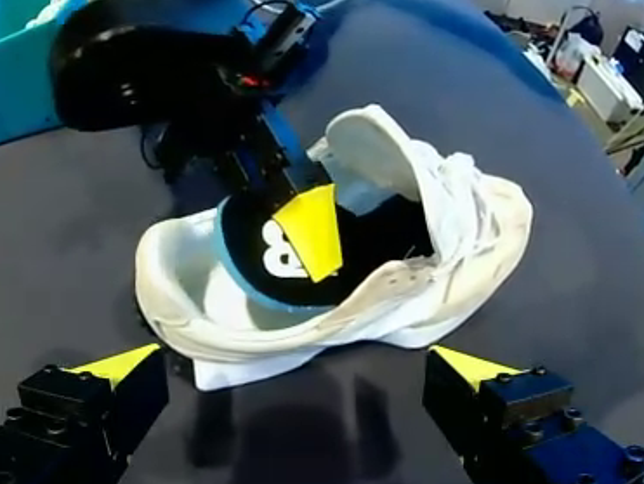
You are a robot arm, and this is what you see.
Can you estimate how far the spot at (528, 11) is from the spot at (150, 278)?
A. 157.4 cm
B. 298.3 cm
B.
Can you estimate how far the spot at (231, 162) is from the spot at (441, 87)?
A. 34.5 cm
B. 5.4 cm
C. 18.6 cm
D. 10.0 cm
A.
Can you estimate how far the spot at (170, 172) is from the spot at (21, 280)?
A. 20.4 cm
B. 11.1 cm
A.
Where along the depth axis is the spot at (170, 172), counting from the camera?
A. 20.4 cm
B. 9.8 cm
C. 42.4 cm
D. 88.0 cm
A.
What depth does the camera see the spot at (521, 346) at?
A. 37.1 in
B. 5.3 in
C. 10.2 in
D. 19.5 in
C.
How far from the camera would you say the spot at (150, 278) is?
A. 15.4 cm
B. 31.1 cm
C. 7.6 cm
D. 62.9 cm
A.
